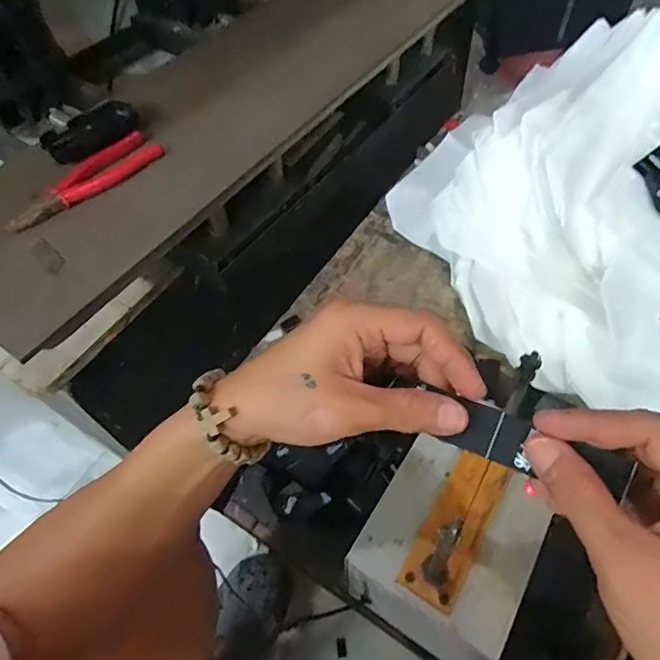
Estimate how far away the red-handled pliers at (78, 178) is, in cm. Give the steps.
Opposite edges: (6, 229), (156, 142)
Real span across the line of sight ≈ 19.1 cm
Span in the image = √((156 - 6)² + (229 - 142)²) = 173 px
Focal length ≈ 500 px
Distance = focal length × real span / span in the image = 500 × 19.1 / 173 = 55.2 cm
